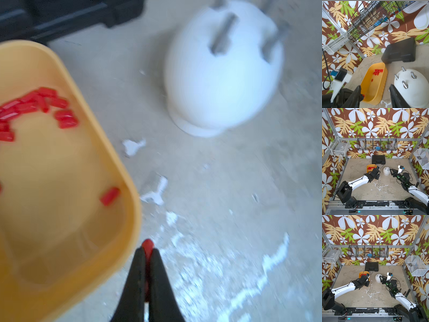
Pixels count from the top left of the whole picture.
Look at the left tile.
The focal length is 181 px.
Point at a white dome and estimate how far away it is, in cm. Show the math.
Location: (222, 89)
Opposite edges: (180, 28), (261, 109)
Size in the image = √((261 - 180)² + (109 - 28)²) = 115 px
True size ≈ 10.6 cm
Depth = focal length · true size / size in the image = 181 · 10.6 / 115 = 16.7 cm
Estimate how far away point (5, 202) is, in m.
0.210
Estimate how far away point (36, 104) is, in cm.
23.6
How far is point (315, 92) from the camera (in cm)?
27.9
